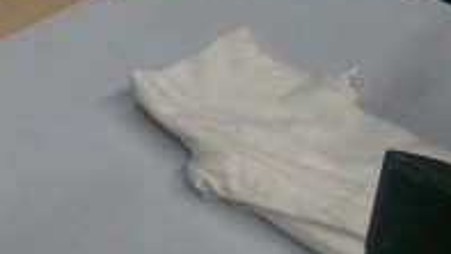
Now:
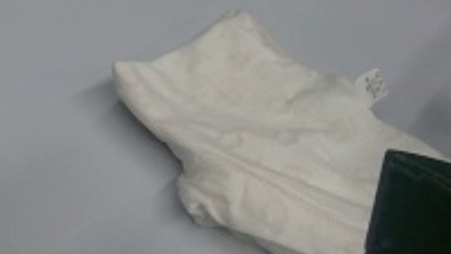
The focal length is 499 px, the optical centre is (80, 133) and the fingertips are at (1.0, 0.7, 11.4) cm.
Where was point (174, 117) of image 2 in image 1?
[183, 114]
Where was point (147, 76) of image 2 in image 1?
[160, 82]
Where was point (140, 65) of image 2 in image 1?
[154, 73]
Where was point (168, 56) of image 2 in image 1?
[177, 65]
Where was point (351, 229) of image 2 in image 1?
[331, 196]
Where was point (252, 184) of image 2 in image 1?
[247, 162]
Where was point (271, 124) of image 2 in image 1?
[266, 117]
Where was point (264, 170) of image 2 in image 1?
[258, 152]
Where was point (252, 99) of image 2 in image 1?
[251, 97]
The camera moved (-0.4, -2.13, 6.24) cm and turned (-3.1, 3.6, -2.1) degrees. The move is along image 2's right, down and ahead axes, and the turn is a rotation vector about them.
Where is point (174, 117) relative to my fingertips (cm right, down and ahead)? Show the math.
Same point in image 1: (183, 114)
Lens distortion: small
With the camera's turn undone = (183, 114) rotated by (3.1, -3.6, 2.1) degrees = (152, 90)
Disparity in y = 90 − 117 = -27 px
Pixels from centre = 90 − 133 = -43 px
Depth = (focal length × move down − pixels from centre × move ahead) ÷ disparity = (499 × (-2.13) − (-43) × 6.24) ÷ (-27) = (-1062.87 − (-268.32)) ÷ (-27) = -794.55 ÷ (-27) = 29.4 cm
Right of the camera = (x − centre x) × depth ÷ focal length = (174 − 80) × 29.4 ÷ 499 = 5.5 cm
Down from the camera = (y − centre y) × depth ÷ focal length = (117 − 133) × 29.4 ÷ 499 = -0.9 cm
Offset = (right, down, depth) − fingertips = (5.5, -0.9, 29.4) − (1.0, 0.7, 11.4) = (4.5, -1.6, 18.0) cm
Between the fingers? no
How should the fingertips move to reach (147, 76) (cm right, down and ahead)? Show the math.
Same point in image 1: (160, 82)
Lens distortion: small
With the camera's turn undone = (160, 82) rotated by (3.1, -3.6, 2.1) degrees = (131, 57)
Disparity in y = 57 − 76 = -19 px
Pixels from centre = 57 − 133 = -76 px
Depth = (focal length × move down − pixels from centre × move ahead) ÷ disparity = (499 × (-2.13) − (-76) × 6.24) ÷ (-19) = (-1062.87 − (-474.24)) ÷ (-19) = -588.63 ÷ (-19) = 31.0 cm
Right of the camera = (x − centre x) × depth ÷ focal length = (147 − 80) × 31.0 ÷ 499 = 4.2 cm
Down from the camera = (y − centre y) × depth ÷ focal length = (76 − 133) × 31.0 ÷ 499 = -3.5 cm
Offset = (right, down, depth) − fingertips = (4.2, -3.5, 31.0) − (1.0, 0.7, 11.4) = (3.2, -4.2, 19.6) cm
Between the fingers? no
